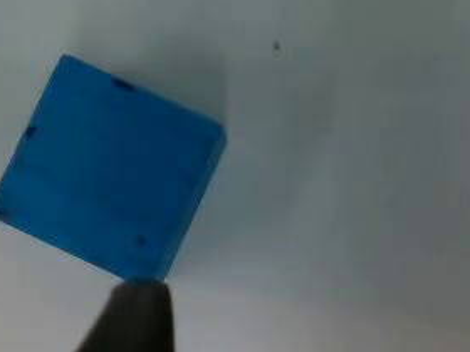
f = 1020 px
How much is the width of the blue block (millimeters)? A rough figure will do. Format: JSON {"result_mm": 52}
